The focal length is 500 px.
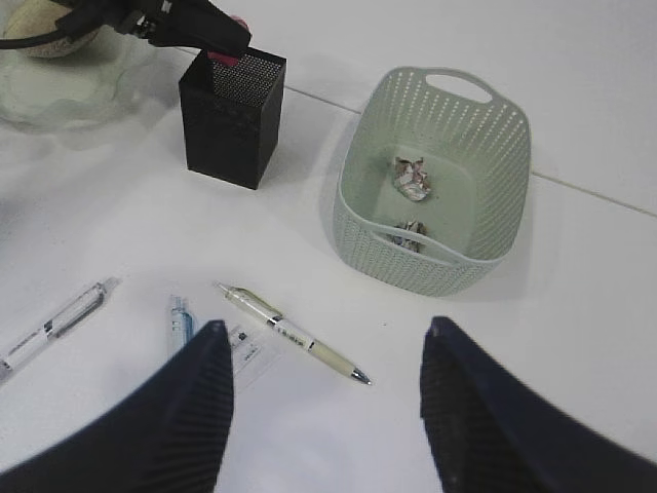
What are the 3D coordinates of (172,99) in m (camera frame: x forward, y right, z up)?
(0.554, -0.171, 0.139)

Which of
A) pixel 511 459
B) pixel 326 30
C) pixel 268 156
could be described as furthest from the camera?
pixel 326 30

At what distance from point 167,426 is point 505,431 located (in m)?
0.049

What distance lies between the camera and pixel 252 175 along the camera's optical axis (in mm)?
482

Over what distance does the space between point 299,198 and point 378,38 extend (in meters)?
0.300

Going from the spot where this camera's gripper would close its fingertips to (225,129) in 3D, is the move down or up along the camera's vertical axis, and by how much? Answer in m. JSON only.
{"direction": "up", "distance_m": 0.110}

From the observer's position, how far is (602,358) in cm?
44.9

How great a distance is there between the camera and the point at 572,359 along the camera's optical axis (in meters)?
0.444

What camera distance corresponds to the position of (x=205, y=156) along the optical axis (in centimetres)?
48.0

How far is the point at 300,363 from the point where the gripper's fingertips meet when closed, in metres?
0.297

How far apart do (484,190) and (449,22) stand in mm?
322

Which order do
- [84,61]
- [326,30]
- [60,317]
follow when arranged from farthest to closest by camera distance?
[326,30] → [84,61] → [60,317]

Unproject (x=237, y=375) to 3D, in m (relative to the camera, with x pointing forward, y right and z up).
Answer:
(0.393, -0.071, -0.116)

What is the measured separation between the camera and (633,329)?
47.2 centimetres

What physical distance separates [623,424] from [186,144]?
0.449 m

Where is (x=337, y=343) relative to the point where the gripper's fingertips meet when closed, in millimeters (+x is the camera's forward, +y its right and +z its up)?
(299, 7, -72)

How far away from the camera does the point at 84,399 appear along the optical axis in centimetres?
36.7

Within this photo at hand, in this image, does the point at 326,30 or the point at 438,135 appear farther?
the point at 326,30

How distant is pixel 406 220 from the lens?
503 millimetres

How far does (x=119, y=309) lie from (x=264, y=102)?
0.676 feet

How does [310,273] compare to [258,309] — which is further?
[310,273]

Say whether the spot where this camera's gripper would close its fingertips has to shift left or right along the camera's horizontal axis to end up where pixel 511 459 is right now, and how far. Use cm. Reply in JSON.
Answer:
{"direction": "right", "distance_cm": 2.6}

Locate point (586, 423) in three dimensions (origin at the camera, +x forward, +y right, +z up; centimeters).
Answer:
(41.3, 20.9, -16.0)

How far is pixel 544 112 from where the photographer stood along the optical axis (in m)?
0.636

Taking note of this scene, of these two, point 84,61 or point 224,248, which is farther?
point 84,61

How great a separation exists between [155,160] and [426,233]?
27.8cm

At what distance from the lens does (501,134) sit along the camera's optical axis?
1.671 feet
